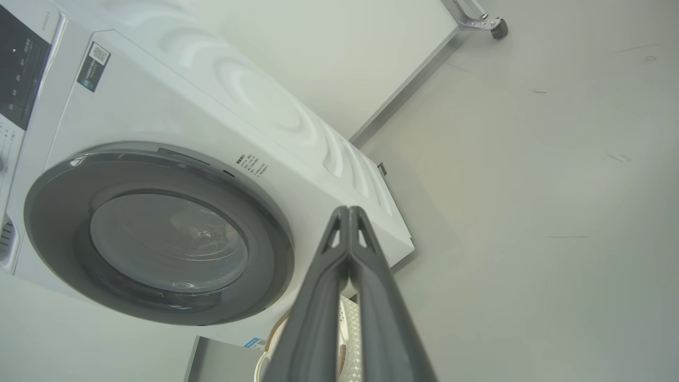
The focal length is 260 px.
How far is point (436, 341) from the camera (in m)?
0.514
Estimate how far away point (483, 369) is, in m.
0.431
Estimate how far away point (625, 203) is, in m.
0.399
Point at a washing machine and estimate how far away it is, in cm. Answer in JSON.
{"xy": [180, 175], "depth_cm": 41.0}
